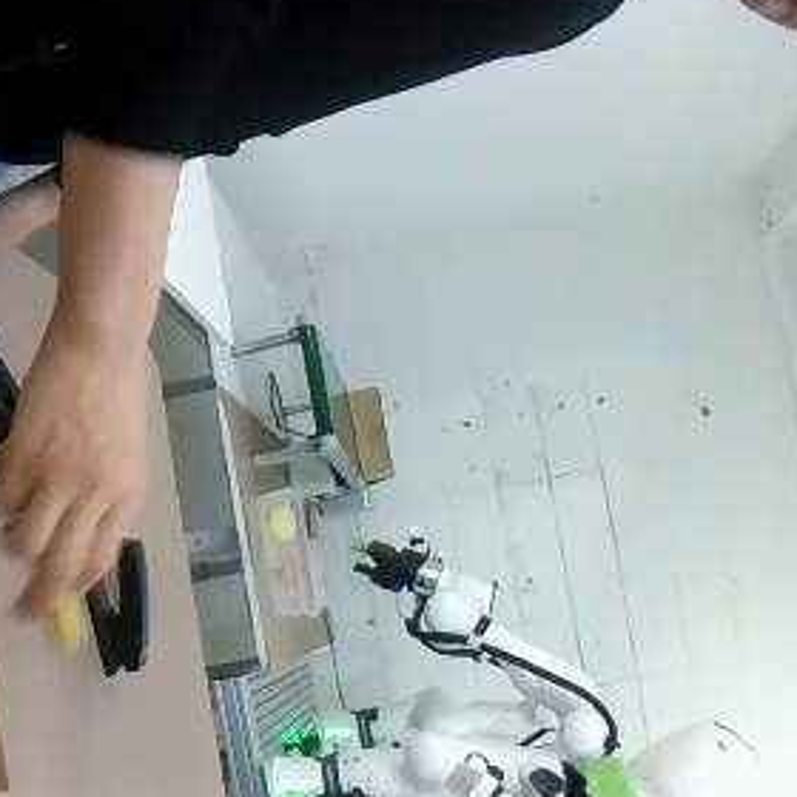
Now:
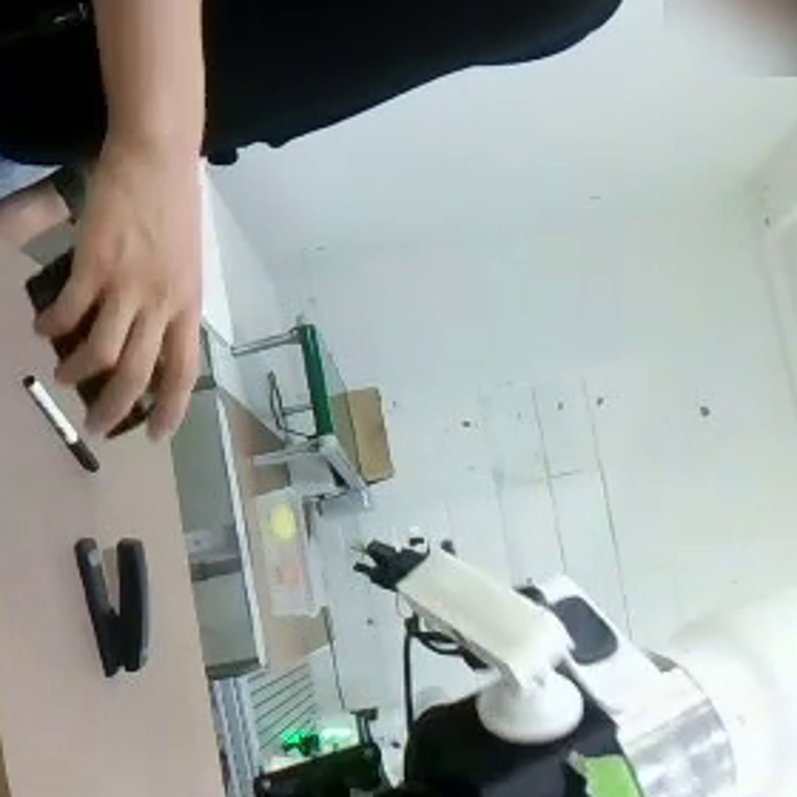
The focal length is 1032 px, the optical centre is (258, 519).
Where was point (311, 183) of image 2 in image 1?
[313, 177]
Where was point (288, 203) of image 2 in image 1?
[289, 199]
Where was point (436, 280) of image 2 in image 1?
[437, 280]
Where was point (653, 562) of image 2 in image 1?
[653, 562]
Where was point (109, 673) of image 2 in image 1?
[109, 672]
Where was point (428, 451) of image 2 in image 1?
[428, 451]
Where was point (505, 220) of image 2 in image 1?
[505, 221]
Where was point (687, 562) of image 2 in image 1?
[687, 562]
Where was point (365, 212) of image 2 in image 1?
[366, 212]
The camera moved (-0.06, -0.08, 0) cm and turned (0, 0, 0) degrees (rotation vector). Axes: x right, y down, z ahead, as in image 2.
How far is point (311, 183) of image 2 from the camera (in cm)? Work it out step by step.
Same point in image 1: (313, 177)
Lens distortion: too large to triangulate
Depth ≈ 299.6 cm
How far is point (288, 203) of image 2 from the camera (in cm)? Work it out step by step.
Same point in image 1: (289, 199)
Lens distortion: too large to triangulate
Depth ≈ 309.1 cm
